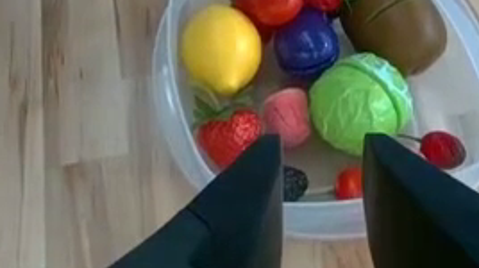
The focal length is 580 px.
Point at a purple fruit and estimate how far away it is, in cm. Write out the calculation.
Location: (306, 43)
Endpoints: (281, 68), (331, 25)
Size in the image = √((331 - 281)² + (68 - 25)²) = 66 px
Physical size ≈ 3.6 cm
Depth = focal length · physical size / size in the image = 580 · 3.6 / 66 = 31.6 cm
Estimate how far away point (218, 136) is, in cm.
29.0
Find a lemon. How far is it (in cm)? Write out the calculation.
Location: (220, 43)
Endpoints: (189, 19), (251, 81)
Size in the image = √((251 - 189)² + (81 - 19)²) = 88 px
Physical size ≈ 4.7 cm
Depth = focal length · physical size / size in the image = 580 · 4.7 / 88 = 31.0 cm
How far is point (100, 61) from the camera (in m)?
0.34
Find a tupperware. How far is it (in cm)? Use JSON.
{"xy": [478, 75], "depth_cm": 35.6}
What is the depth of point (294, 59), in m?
0.31
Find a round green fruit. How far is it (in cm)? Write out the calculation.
Location: (360, 99)
Endpoints: (312, 128), (404, 79)
Size in the image = √((404 - 312)² + (128 - 79)²) = 104 px
Physical size ≈ 5.3 cm
Depth = focal length · physical size / size in the image = 580 · 5.3 / 104 = 29.6 cm
